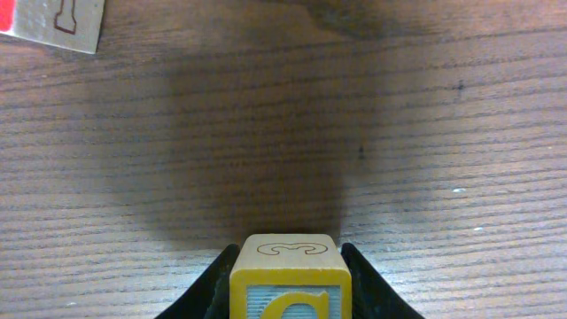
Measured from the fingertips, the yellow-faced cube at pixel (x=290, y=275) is 1.0 inches away.
